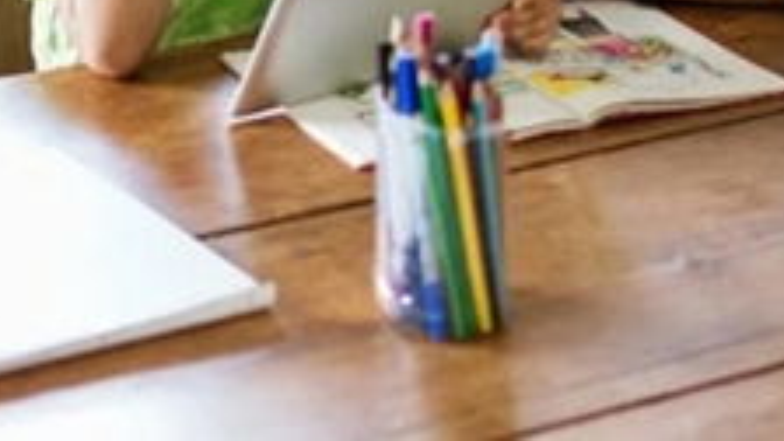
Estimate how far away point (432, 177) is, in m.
1.943
